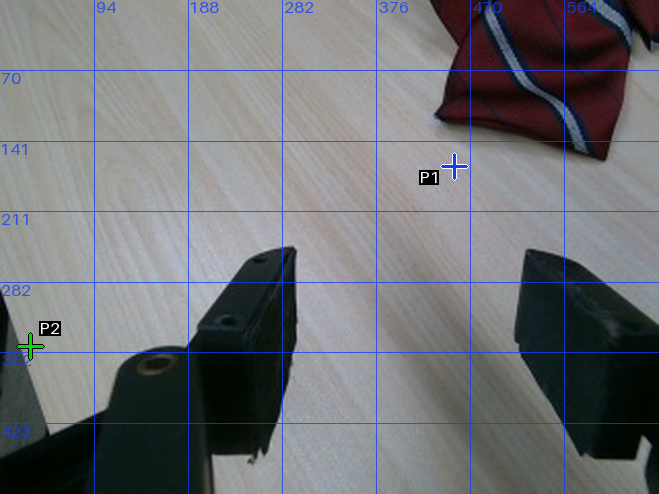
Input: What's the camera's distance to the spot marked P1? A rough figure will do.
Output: 162 mm.
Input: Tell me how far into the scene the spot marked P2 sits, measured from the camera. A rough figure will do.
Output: 194 mm.
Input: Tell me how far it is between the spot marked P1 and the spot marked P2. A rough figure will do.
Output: 187 mm.
